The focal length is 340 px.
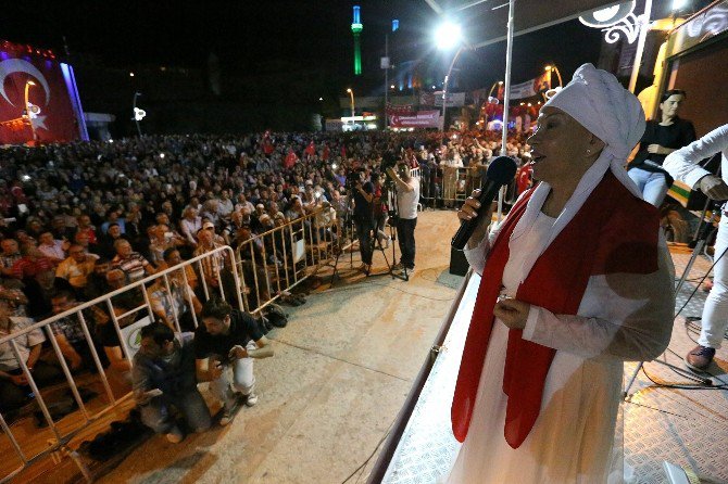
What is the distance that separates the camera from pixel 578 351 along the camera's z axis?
46.4 inches

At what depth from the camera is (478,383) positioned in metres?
1.65

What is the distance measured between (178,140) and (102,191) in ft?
79.9

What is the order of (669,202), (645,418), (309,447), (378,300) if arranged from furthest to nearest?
(669,202)
(378,300)
(309,447)
(645,418)

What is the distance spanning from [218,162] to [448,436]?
703 inches

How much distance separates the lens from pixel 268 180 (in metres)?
12.0

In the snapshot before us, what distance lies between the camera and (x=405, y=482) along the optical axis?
86.0 inches

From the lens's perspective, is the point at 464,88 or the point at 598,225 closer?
the point at 598,225

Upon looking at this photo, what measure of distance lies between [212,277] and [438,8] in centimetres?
442

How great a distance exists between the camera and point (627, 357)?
45.7 inches

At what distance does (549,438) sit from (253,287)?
472 centimetres

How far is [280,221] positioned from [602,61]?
1526 centimetres

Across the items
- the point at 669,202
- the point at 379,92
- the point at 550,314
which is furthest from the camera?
the point at 379,92

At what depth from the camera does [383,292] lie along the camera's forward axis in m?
5.80

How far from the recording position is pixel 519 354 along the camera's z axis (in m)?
1.41

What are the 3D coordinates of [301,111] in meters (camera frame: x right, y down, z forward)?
(-9.27, -19.42, 50.44)

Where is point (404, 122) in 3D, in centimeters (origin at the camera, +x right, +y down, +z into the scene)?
(349, -1028, 2911)

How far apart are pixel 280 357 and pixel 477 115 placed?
130 ft

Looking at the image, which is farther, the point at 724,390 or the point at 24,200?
the point at 24,200

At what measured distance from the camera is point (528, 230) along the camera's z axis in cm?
146

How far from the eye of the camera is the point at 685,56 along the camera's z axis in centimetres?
752

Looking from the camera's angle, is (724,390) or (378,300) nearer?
(724,390)

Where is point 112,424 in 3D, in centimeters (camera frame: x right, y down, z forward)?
(-239, 174, 323)
